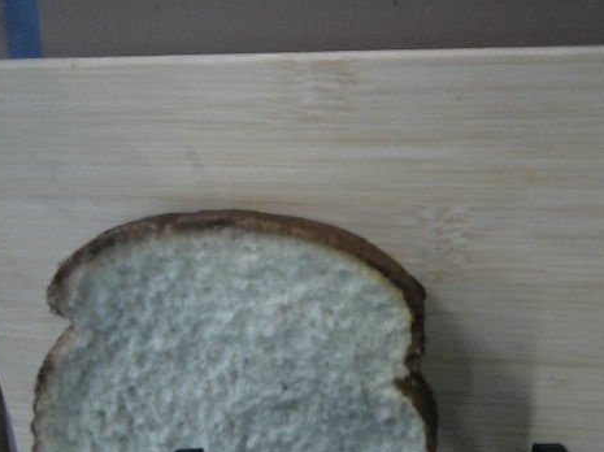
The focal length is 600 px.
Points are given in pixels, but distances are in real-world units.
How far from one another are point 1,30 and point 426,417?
0.15m

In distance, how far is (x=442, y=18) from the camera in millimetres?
148

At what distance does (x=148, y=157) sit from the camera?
15.3 cm

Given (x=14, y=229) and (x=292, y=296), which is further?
(x=14, y=229)

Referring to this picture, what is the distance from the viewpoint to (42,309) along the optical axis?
0.17 m

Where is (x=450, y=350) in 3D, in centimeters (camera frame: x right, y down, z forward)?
(3.7, 3.1, 14.9)

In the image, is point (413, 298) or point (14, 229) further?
point (14, 229)

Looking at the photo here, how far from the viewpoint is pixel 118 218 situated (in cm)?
15.7

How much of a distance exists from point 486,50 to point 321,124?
0.04 metres

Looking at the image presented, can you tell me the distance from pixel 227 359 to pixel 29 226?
6.5cm

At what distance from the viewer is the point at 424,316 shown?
13.7cm

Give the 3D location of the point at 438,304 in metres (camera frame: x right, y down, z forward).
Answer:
(0.034, 0.019, 0.147)

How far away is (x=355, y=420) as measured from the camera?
0.458ft

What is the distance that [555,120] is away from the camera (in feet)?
0.45

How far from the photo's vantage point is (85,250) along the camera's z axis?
146mm

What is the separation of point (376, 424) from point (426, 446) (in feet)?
0.04

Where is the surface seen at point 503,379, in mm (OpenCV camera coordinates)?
(50, 38, 148)

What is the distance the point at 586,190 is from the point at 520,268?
0.02 m

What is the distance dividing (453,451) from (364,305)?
0.168 ft

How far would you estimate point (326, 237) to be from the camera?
0.448ft
